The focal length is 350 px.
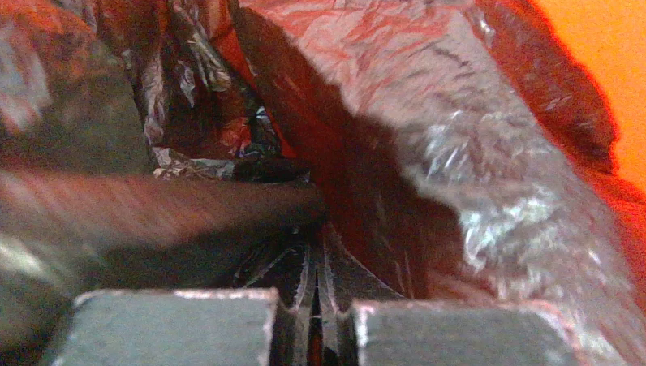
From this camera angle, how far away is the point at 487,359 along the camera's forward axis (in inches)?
1.17

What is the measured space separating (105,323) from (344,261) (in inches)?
2.79

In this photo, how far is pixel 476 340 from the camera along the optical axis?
0.031 metres

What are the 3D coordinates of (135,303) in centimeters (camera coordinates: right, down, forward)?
(-1.8, 1.1, 3.3)

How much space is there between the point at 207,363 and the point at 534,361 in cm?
2.8

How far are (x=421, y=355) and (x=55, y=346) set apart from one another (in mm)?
32

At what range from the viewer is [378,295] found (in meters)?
0.074

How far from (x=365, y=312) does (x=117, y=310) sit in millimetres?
23

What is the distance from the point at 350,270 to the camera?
9.0 cm

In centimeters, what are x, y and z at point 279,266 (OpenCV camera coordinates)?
(-1.2, 2.2, 9.3)

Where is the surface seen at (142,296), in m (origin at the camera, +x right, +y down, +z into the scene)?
(-0.017, 0.011, 0.033)

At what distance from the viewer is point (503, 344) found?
0.030 metres

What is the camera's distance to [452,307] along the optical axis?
33 millimetres

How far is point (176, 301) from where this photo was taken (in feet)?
0.108

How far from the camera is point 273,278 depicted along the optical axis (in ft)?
0.278

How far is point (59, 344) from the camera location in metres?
0.030
